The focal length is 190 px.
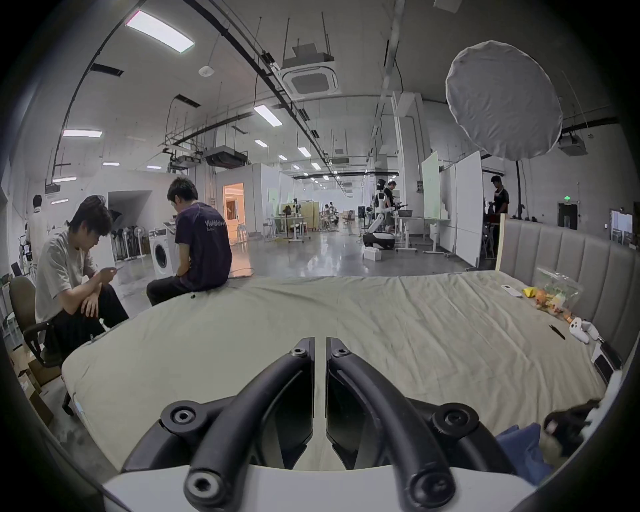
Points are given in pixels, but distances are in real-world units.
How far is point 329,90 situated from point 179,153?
600.4 cm

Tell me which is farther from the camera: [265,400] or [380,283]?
[380,283]

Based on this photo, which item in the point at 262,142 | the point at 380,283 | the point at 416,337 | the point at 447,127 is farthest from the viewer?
the point at 262,142

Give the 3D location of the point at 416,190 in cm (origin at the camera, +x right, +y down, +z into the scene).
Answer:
(290.2, -198.8, 505.1)

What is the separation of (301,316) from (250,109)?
19.839 feet

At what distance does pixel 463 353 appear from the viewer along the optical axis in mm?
377

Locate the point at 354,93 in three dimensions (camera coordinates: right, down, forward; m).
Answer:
(1.109, -5.257, 4.553)

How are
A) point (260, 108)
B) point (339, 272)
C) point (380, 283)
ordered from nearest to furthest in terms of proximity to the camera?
1. point (380, 283)
2. point (339, 272)
3. point (260, 108)

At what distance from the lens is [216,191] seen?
22.216 feet

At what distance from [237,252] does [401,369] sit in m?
4.789

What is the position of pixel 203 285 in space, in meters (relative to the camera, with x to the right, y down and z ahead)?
(-0.665, 0.163, 0.944)

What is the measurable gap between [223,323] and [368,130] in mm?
7970

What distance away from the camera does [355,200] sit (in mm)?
6879

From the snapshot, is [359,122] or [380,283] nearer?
[380,283]

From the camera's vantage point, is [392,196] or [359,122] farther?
[359,122]

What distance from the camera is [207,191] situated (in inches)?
248.13

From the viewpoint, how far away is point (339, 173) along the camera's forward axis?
22.233 feet

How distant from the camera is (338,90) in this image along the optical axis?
8.825 ft

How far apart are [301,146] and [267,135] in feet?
4.870

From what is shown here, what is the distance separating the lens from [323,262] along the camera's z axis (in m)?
3.327

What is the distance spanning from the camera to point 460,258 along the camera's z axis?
2947 millimetres

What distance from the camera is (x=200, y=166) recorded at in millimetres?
5909

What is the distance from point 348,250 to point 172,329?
3.789 meters
